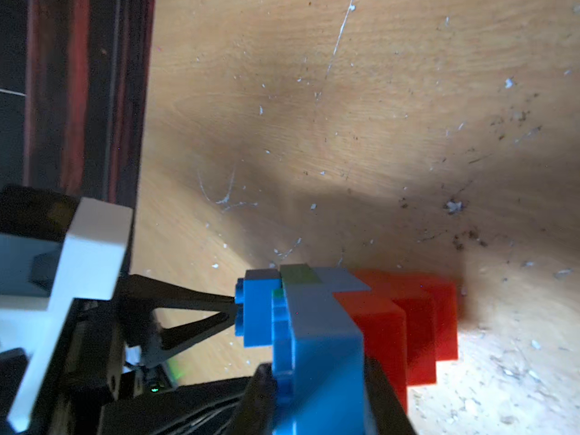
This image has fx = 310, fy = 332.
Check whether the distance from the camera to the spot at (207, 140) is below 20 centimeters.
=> no
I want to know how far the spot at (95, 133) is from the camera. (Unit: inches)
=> Maybe 23.4 inches.
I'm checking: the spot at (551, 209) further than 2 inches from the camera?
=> yes
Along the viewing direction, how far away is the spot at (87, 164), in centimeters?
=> The spot at (87, 164) sits about 60.3 centimeters away.
